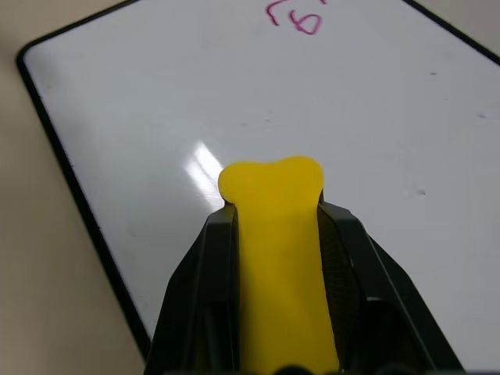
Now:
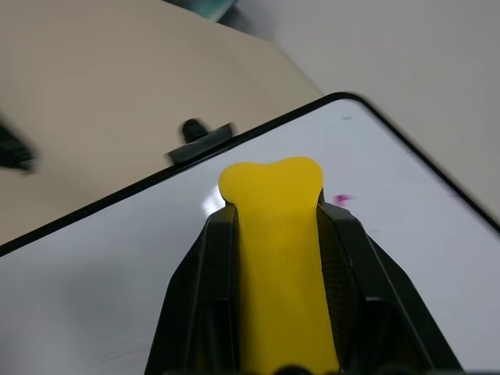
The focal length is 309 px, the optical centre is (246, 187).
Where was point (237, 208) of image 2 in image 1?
on the gripper
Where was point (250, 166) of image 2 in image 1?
moved
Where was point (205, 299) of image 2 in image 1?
on the gripper
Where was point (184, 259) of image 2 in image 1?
on the gripper
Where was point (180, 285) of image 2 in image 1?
on the gripper
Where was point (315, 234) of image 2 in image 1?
on the gripper
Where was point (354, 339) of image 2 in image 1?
on the gripper
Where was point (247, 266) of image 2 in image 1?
moved
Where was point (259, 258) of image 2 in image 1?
moved
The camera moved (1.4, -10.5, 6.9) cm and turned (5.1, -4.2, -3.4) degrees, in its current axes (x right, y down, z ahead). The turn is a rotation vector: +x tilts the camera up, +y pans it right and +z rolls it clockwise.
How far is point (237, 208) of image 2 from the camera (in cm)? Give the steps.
Same point in image 1: it moves with the camera, so can't triangulate
Depth by eye ≈ 10.1 cm
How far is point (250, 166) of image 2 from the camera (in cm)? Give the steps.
Same point in image 1: it moved, so can't triangulate
Depth by eye ≈ 11.1 cm
